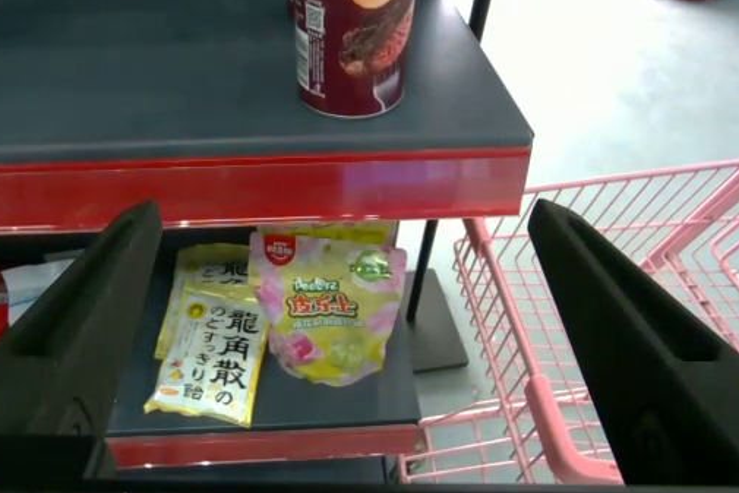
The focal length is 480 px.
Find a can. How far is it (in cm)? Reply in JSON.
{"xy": [354, 3], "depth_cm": 23.8}
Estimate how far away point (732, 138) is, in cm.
185.7
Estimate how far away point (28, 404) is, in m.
0.066
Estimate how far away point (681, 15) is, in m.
2.388
